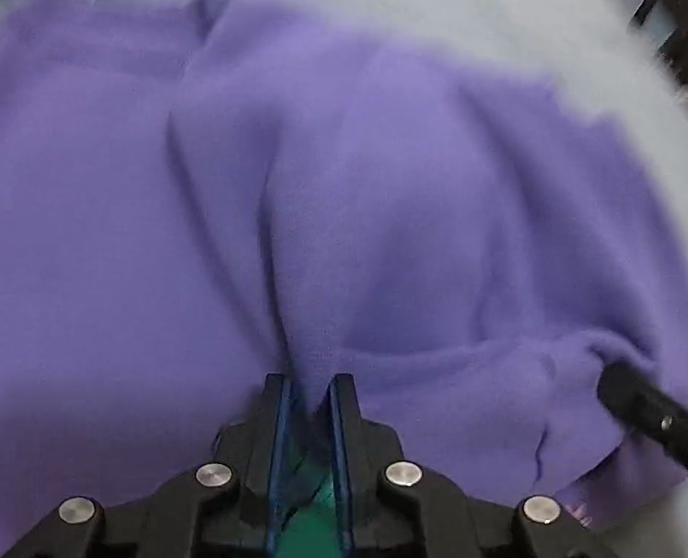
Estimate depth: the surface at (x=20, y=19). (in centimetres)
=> Around 17.9 centimetres
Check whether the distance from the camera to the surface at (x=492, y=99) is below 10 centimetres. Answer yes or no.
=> No
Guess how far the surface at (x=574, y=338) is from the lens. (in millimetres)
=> Around 187 millimetres
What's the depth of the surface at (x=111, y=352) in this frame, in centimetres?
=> Around 14.1 centimetres
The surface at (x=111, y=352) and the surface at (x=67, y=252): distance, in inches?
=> Around 1.8 inches
